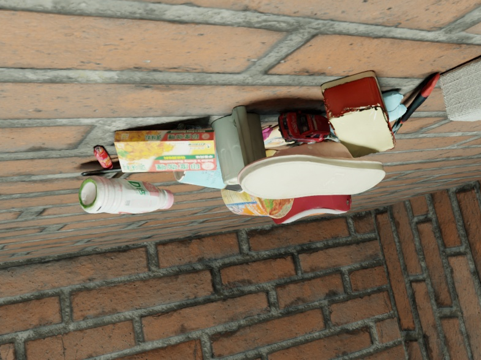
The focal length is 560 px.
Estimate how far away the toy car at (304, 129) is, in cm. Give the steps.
Endpoints: (278, 127), (330, 127)
Physical size ~ 9.0 cm
Apparent size = 330 - 278 = 52 px
Distance = focal length * physical size / apparent size = 560 * 9.0 / 52 = 96.9 cm
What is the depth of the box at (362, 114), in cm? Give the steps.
Endpoints: (346, 76), (368, 154)
Physical size ~ 12.7 cm
Apparent size = sqrt((368 - 346)**2 + (154 - 76)**2) = 81 px
Distance = focal length * physical size / apparent size = 560 * 12.7 / 81 = 87.8 cm
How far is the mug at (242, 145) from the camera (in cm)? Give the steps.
Endpoints: (225, 116), (238, 184)
Physical size ~ 11.4 cm
Apparent size = sqrt((238 - 225)**2 + (184 - 116)**2) = 69 px
Distance = focal length * physical size / apparent size = 560 * 11.4 / 69 = 92.5 cm
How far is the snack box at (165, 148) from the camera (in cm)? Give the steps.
Endpoints: (116, 152), (216, 149)
Physical size ~ 16.0 cm
Apparent size = sqrt((216 - 116)**2 + (152 - 149)**2) = 100 px
Distance = focal length * physical size / apparent size = 560 * 16.0 / 100 = 89.6 cm
